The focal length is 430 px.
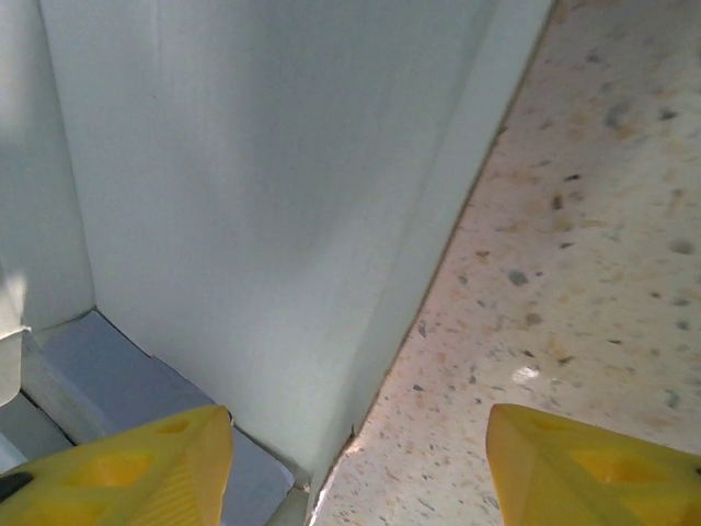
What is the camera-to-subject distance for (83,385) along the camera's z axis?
0.606 feet

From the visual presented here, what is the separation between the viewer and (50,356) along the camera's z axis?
19.0 centimetres

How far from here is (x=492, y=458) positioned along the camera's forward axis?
0.296 feet

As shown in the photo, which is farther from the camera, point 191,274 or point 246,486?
point 246,486

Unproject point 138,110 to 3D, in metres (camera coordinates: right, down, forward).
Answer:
(-0.064, -0.047, 0.127)

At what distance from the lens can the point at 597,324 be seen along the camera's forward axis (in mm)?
86

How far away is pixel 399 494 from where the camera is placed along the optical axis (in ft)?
0.49

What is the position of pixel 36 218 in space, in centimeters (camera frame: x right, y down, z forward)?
(-12.3, -1.9, 16.5)

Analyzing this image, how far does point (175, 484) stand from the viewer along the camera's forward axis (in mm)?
67

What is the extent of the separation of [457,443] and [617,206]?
79mm

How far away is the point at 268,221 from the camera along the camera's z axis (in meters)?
0.12

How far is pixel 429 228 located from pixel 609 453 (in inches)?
2.09

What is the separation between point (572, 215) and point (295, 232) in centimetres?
6.8

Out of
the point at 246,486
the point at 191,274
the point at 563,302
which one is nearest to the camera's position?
the point at 563,302

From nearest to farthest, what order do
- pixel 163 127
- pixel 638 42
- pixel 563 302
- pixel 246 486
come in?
pixel 638 42
pixel 563 302
pixel 163 127
pixel 246 486

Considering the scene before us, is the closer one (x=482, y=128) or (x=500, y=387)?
(x=482, y=128)

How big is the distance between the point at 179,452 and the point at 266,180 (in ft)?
0.23

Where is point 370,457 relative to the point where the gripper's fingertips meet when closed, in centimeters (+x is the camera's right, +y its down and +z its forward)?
(0.5, 3.1, 5.5)

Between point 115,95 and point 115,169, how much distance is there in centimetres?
2.7

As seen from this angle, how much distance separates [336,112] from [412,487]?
0.12 metres

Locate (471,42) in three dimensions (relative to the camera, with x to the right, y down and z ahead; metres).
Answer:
(0.021, -0.039, 0.074)

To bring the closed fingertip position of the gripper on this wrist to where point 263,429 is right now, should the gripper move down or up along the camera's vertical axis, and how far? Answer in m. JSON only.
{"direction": "down", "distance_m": 0.033}

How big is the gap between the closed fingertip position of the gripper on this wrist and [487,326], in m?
0.04

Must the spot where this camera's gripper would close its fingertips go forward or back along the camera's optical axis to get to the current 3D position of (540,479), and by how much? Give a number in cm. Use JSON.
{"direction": "back", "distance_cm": 2.5}

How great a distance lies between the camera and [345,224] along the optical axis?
0.11 meters

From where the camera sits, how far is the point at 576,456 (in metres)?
0.07

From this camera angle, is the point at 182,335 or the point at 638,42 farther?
the point at 182,335
